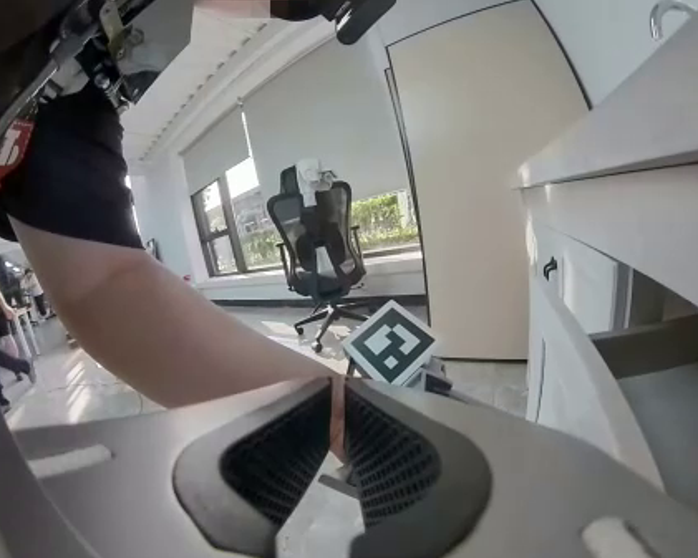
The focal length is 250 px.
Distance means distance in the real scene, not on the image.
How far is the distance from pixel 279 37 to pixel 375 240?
2276mm

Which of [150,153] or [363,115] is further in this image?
[150,153]

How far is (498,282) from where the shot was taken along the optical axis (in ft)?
3.581

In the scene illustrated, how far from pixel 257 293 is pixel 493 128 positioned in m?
2.871

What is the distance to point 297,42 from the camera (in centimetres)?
178.0

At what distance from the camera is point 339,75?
6.253 ft

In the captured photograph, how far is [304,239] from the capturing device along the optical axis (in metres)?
1.627

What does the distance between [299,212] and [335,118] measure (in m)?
1.204

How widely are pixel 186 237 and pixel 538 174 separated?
4.288 metres

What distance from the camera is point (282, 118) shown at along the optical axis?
2295mm

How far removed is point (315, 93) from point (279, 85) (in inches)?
20.62

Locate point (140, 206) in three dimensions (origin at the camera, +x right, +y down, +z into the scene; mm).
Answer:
(-4172, -1392, 3965)

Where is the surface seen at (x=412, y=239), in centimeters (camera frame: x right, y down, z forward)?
(57.7, -35.8, 224.5)

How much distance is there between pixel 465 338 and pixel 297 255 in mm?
1147

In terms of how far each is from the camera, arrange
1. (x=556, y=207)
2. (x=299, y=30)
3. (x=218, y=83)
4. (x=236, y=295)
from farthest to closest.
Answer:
(x=236, y=295)
(x=218, y=83)
(x=299, y=30)
(x=556, y=207)

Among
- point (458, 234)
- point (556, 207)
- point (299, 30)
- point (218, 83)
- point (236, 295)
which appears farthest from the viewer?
point (236, 295)

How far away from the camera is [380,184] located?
2.073 m

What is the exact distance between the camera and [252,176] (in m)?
2.783

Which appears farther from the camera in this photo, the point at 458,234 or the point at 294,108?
the point at 294,108

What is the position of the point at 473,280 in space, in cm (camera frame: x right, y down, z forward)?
(59.6, 1.4, 114.9)

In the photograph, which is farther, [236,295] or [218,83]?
[236,295]

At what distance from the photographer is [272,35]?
1.736 m

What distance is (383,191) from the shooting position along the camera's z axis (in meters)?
2.081
